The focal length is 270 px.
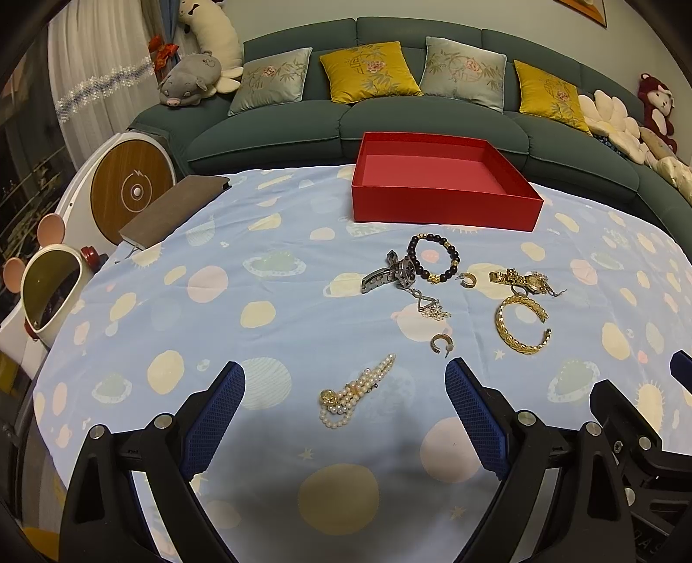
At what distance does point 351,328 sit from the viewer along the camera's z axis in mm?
222

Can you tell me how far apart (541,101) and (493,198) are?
1233mm

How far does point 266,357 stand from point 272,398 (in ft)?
0.120

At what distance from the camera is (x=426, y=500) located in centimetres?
12.2

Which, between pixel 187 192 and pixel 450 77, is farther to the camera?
pixel 450 77

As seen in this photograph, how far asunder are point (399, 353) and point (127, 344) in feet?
0.951

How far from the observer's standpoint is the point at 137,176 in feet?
2.557

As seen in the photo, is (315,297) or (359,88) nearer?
(315,297)

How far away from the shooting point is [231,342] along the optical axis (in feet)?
0.722

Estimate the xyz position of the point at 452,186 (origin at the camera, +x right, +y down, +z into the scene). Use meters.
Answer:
(0.166, -0.148, 0.379)

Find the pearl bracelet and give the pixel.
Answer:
(355, 391)

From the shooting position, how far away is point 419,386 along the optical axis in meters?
0.181

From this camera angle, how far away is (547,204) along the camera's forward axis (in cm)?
34.0

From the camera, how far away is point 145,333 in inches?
9.18

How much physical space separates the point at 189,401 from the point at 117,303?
0.326 metres

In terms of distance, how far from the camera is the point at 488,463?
62 mm

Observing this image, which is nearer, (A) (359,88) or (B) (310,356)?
(B) (310,356)

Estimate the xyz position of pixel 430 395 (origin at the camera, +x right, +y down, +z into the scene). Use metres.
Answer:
(0.061, 0.081, 0.175)
